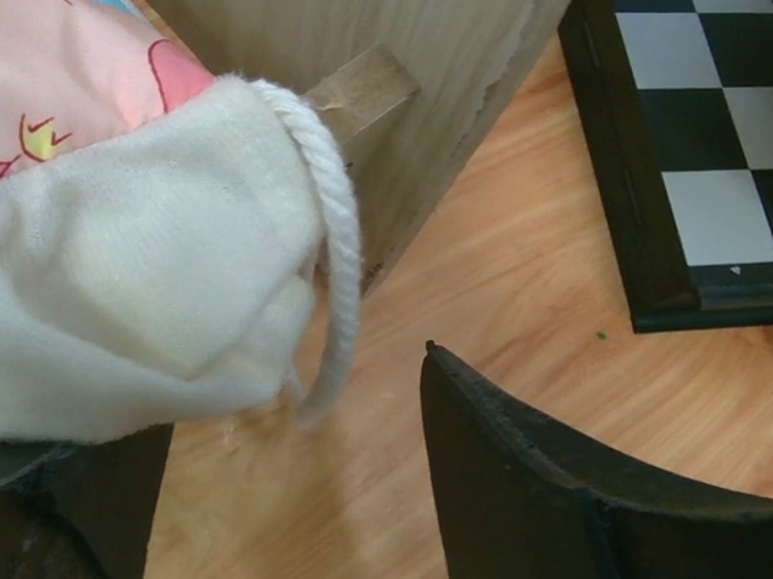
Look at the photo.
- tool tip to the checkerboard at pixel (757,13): 25 cm
